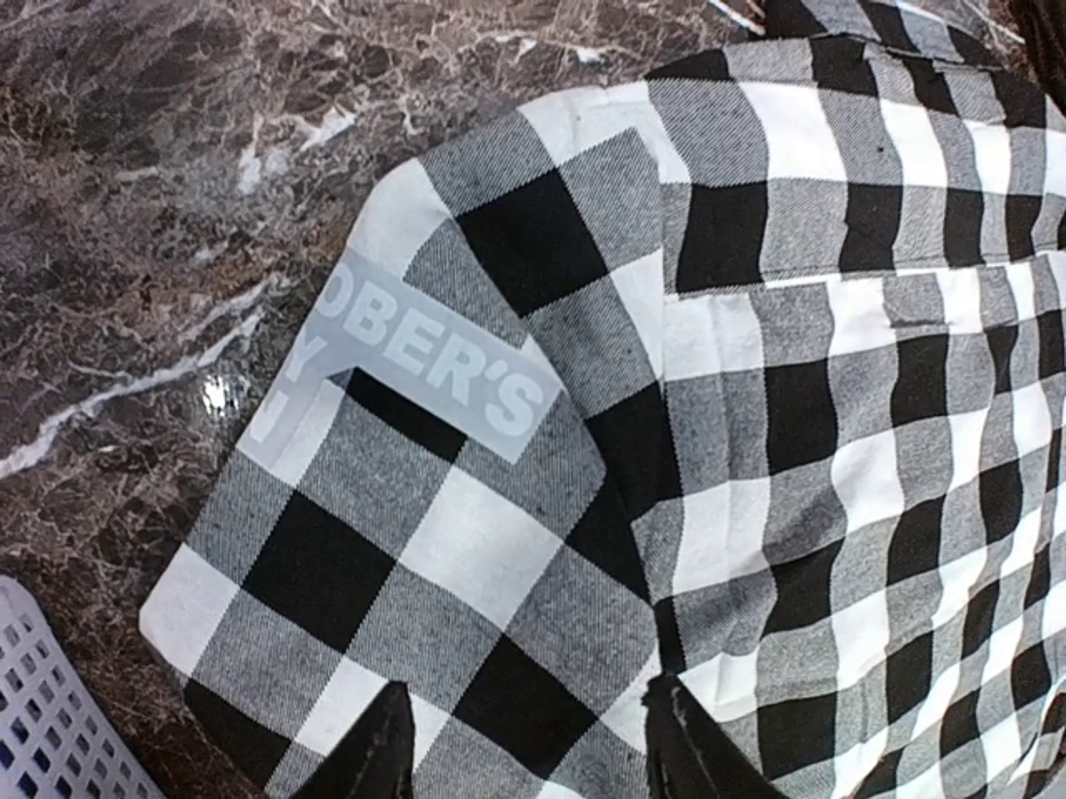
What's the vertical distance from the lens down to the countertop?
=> 178 mm
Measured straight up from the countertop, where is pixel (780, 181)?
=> 18 mm
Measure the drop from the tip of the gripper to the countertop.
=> 91 mm
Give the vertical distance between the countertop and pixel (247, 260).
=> 0 mm
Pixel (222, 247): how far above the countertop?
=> 0 mm
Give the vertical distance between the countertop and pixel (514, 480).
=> 27 mm
